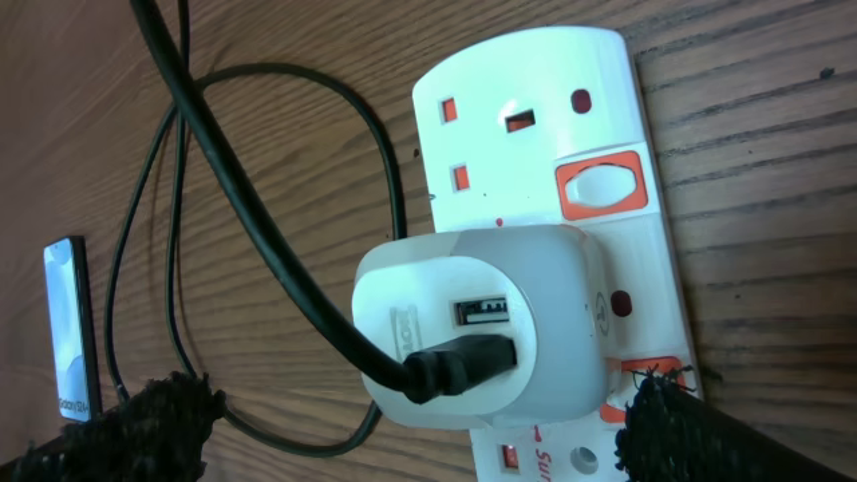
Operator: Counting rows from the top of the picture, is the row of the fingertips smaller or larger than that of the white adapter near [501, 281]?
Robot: The row number is larger for the fingertips.
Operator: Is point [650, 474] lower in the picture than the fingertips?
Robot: Yes.
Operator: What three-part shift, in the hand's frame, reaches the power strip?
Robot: Go 1.2 inches right, 1.8 inches up and 2.0 inches forward.
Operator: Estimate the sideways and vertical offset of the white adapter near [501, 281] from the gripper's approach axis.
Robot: The alignment correction needed for the white adapter near [501, 281] in the end effector's frame is 0.7 inches right and 1.0 inches up.
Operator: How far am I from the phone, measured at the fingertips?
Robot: About 16.2 inches from the phone.
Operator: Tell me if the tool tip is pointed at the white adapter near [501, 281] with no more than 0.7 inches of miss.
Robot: no
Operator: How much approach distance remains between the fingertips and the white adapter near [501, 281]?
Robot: 0.4 inches from the fingertips.
